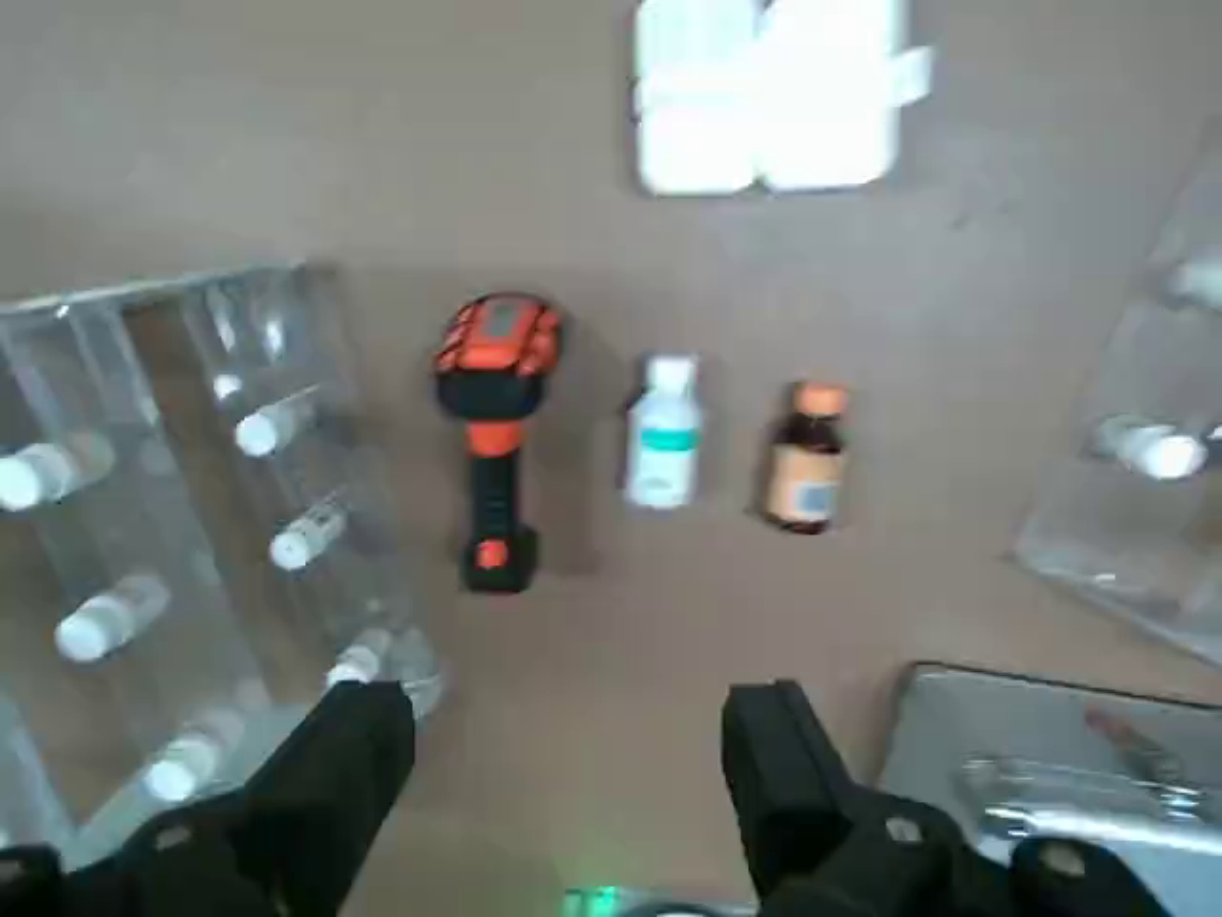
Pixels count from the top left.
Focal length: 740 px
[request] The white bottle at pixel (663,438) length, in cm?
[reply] ~10 cm
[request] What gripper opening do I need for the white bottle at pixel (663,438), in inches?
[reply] ~2 in
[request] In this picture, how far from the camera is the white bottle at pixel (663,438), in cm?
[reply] ~49 cm
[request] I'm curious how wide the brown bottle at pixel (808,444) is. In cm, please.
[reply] ~5 cm
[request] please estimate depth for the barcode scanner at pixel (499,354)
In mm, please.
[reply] ~429 mm
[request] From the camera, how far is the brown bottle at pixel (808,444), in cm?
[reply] ~51 cm
